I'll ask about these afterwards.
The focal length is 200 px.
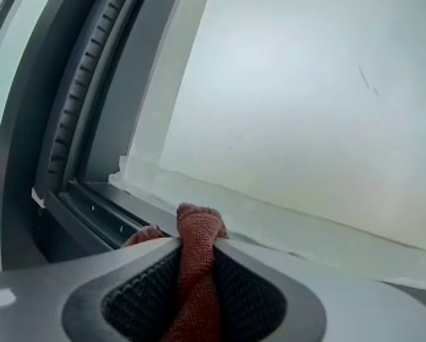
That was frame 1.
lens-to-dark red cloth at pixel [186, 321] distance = 89 mm.
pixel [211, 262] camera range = 99 mm.
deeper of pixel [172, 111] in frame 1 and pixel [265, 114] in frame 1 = Pixel [172, 111] in frame 1.
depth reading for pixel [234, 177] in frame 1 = 179 mm.
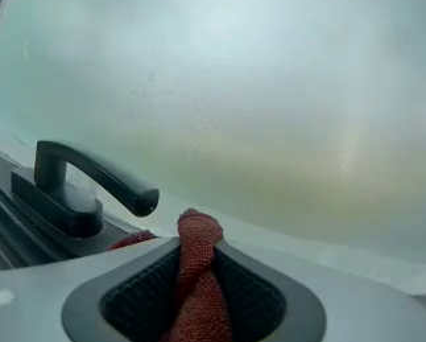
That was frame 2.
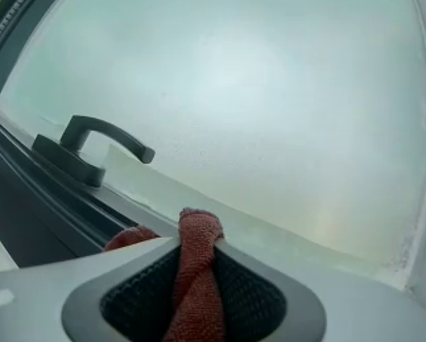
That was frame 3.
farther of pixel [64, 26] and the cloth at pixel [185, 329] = Pixel [64, 26].
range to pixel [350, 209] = 167 mm.
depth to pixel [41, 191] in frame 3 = 140 mm.
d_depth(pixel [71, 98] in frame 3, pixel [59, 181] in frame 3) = 87 mm.
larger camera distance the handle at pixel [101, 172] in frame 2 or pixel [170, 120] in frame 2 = Pixel [170, 120] in frame 2.
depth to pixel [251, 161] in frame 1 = 174 mm.
